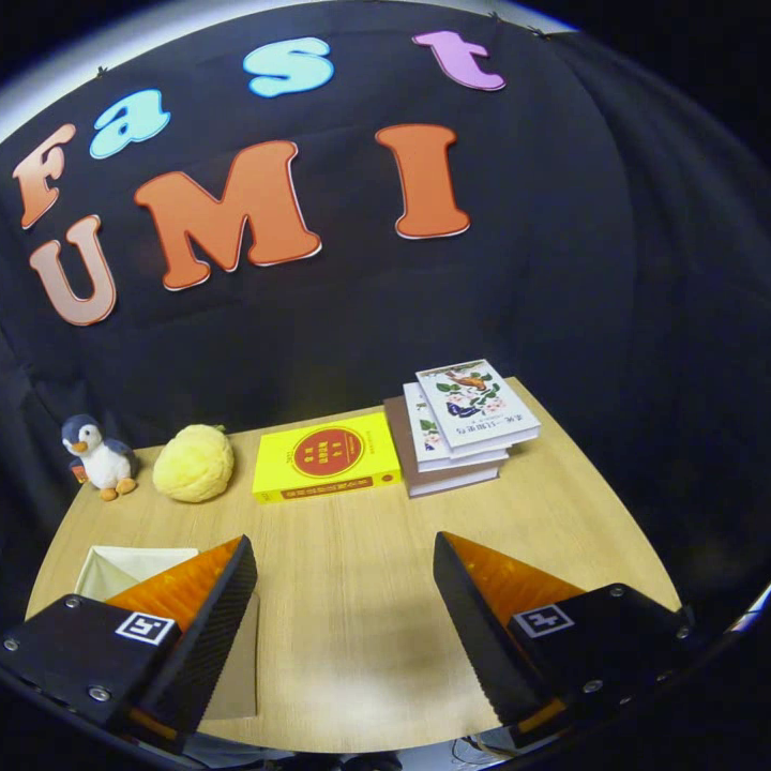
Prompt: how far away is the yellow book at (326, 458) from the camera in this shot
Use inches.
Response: 24.5 in.

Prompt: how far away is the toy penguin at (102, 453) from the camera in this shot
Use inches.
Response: 25.5 in.

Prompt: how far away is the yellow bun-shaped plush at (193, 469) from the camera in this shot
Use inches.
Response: 23.1 in.

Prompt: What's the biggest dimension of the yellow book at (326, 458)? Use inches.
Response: 10.2 in.

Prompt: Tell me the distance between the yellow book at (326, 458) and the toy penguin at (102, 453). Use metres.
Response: 0.507 m.

